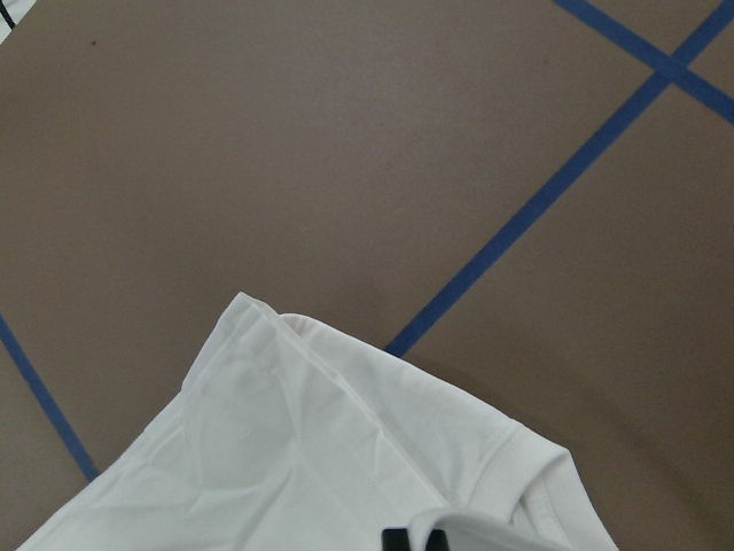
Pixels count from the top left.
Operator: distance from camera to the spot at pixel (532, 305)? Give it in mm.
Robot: 268 millimetres
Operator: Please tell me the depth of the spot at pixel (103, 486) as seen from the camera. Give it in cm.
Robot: 32.0 centimetres
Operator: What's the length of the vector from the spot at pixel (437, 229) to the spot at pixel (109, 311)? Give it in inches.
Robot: 8.6 inches
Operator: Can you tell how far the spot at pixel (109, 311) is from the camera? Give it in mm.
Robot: 344 millimetres
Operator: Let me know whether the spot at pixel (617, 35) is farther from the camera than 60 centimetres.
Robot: no
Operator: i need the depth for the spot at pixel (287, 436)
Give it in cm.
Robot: 29.0 centimetres
